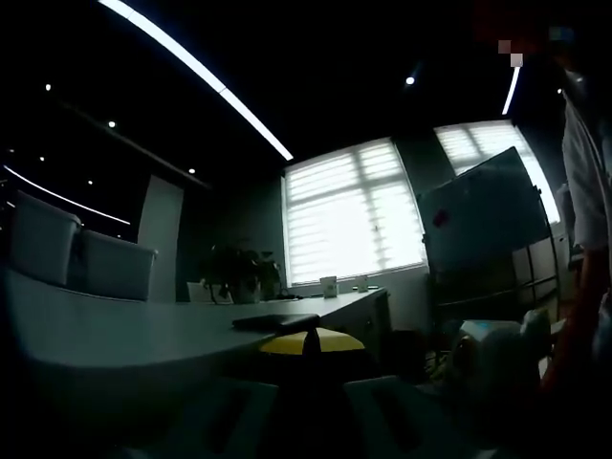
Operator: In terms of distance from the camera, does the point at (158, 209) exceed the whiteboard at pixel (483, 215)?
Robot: Yes
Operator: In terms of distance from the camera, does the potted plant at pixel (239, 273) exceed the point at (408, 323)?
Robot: No
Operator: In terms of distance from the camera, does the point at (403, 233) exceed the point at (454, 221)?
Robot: Yes
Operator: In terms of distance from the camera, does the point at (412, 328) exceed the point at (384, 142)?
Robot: No
